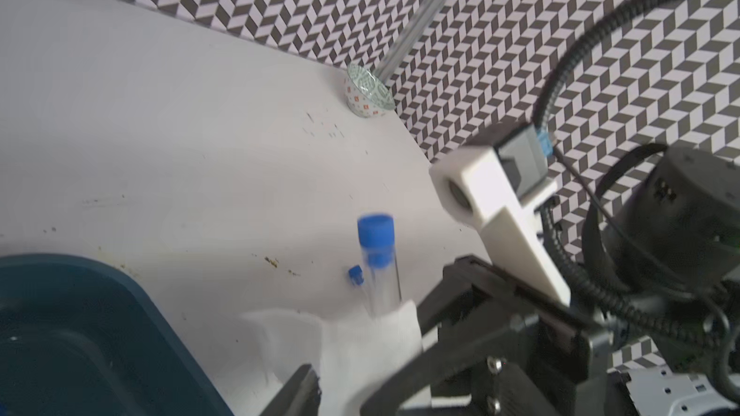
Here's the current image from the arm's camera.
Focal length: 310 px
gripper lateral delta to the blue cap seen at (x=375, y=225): left: 6 millimetres
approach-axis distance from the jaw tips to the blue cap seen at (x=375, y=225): 57 millimetres
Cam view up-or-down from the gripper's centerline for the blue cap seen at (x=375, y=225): up
